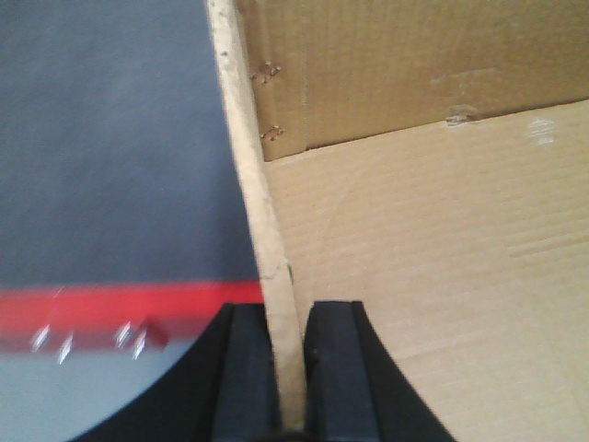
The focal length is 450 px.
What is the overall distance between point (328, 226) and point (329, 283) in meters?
0.040

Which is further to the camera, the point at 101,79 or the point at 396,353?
the point at 101,79

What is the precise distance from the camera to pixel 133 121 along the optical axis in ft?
1.732

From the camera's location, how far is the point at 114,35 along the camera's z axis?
59.9 centimetres

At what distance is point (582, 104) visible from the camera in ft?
1.126

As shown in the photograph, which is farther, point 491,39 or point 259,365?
point 491,39

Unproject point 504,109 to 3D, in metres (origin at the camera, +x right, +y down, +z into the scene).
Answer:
(0.161, -0.067, 0.334)

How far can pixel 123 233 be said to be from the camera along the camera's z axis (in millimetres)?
456

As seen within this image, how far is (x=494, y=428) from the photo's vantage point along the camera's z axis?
24.6cm

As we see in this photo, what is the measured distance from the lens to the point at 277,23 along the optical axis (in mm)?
205

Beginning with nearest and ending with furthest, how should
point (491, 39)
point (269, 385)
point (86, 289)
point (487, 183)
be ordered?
point (269, 385) → point (491, 39) → point (487, 183) → point (86, 289)

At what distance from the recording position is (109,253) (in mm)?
445

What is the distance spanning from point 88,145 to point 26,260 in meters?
0.141

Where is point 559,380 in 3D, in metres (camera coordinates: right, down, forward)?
(0.155, 0.102, 0.257)

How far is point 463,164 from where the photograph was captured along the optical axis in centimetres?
32.0

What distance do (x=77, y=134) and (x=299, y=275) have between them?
0.359 meters

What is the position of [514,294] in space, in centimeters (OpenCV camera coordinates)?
(14.1, 5.7, 27.9)

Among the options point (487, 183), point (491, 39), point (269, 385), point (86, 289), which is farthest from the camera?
point (86, 289)

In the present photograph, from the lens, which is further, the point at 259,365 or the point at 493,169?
the point at 493,169

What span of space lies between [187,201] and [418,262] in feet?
0.879

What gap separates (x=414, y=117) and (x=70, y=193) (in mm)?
355

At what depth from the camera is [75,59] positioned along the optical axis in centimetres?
57.5

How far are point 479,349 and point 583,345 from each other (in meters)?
0.062
